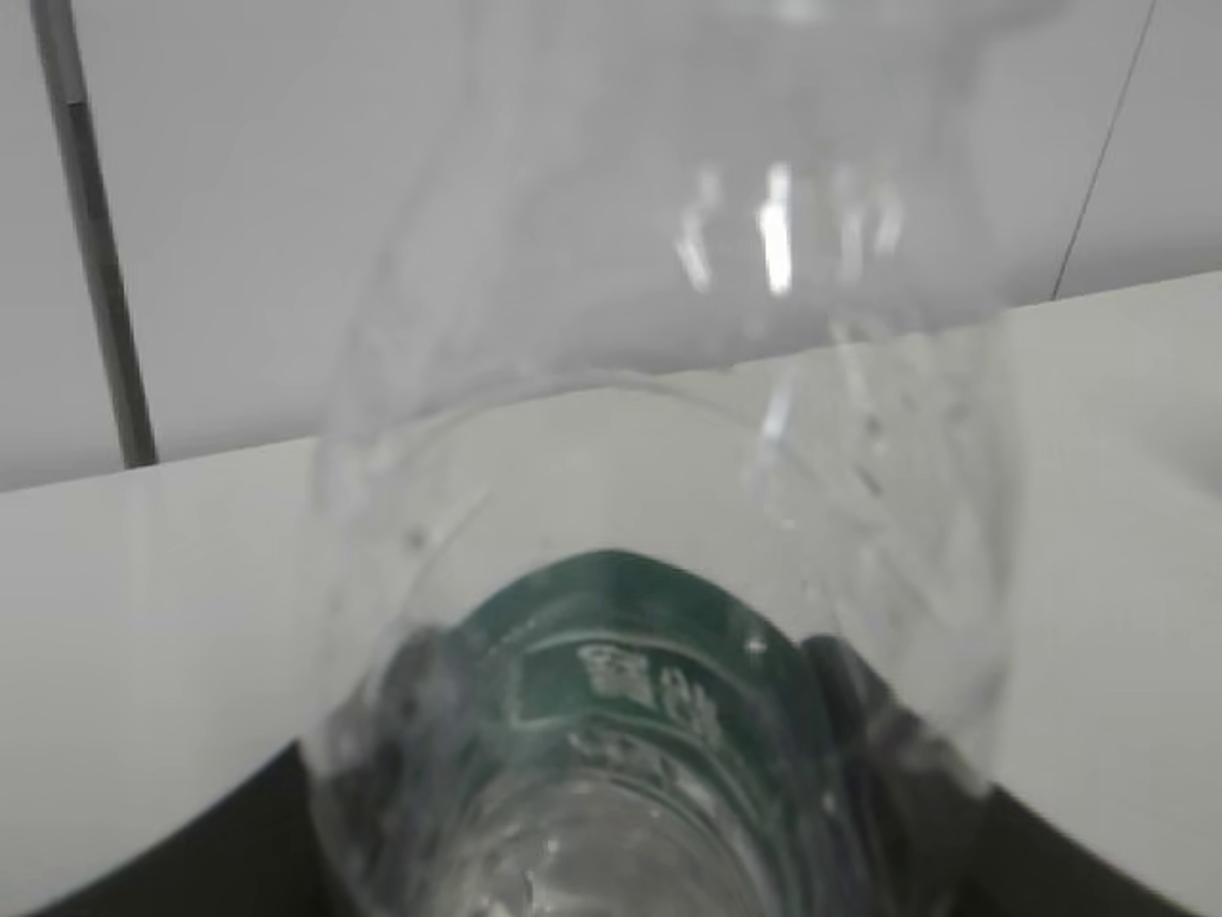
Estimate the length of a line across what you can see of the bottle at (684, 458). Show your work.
Actual size ≈ 21.1 cm
Edges: (317, 458), (1007, 458)
Size in the image = 1007 - 317 = 690 px
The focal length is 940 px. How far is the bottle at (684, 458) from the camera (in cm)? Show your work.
Distance = focal length * actual size / size in the image = 940 * 21.1 / 690 = 28.7 cm
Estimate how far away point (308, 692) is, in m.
0.197
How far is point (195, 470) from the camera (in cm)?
25.8
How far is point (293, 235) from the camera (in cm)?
26.0
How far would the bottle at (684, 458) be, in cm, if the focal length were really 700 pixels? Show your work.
Distance = focal length * actual size / size in the image = 700 * 21.1 / 690 = 21.4 cm
